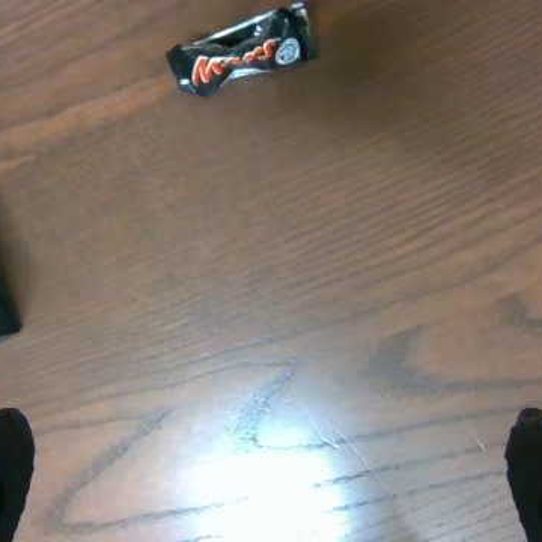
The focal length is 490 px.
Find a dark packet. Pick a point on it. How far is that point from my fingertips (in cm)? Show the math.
Where the fingertips would meet: at (266, 447), depth: about 9.5 cm
Dark packet: at (267, 44), depth: about 26.4 cm
Forward = object depth - fingertip depth = 26.4 - 9.5 = 16.9 cm
Right of the fingertips: about 0.0 cm
Down from the fingertips: about -15.6 cm
Total distance = sqrt(forward^2 + right^2 + down^2) = sqrt(16.9^2 + 0.0^2 + (-15.6)^2) = 23.0 cm
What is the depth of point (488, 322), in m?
0.275
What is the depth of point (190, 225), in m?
0.298
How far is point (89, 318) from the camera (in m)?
0.308
